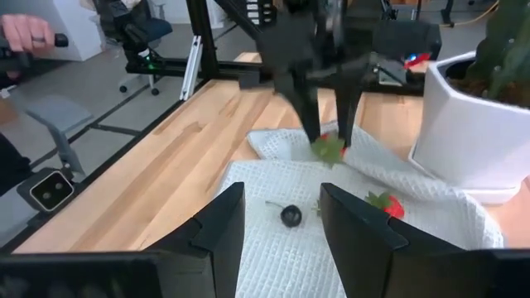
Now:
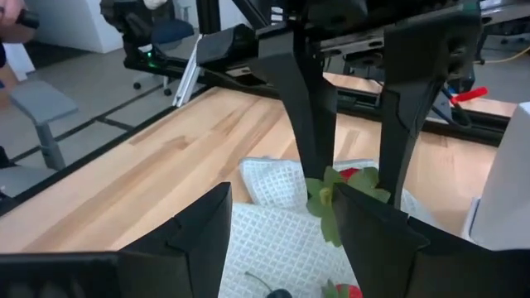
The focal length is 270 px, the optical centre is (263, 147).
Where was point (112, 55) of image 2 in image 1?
[93, 62]
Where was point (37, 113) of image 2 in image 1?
[59, 123]
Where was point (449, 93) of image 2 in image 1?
[403, 61]
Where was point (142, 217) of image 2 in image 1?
[183, 181]
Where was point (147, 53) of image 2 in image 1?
[146, 57]
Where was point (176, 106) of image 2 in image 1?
[183, 99]
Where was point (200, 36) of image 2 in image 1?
[195, 37]
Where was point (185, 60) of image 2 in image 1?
[179, 60]
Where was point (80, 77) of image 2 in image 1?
[65, 88]
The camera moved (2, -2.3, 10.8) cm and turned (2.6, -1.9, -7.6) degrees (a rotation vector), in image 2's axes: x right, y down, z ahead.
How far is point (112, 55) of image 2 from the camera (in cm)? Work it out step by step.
Same point in image 1: (93, 62)
Lens distortion: small
With the camera's turn undone = (93, 62) rotated by (-2.6, 1.9, 7.6) degrees = (119, 56)
Disparity in x = 119 - 112 = 7 px, too small to triangulate
Depth by eye ~ 351.2 cm
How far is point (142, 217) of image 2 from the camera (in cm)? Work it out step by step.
Same point in image 1: (183, 181)
Lens distortion: small
With the camera's turn undone = (183, 181) rotated by (-2.6, 1.9, 7.6) degrees = (188, 183)
Disparity in x = 188 - 142 = 46 px
Pixels from centre = 188 - 263 = -75 px
Depth = (focal length * move right - pixels from centre * move ahead) / disparity = (270 * 2 - (-75) * 10.8) / 46 = (540 - (-810)) / 46 = 1350 / 46 = 29.3 cm
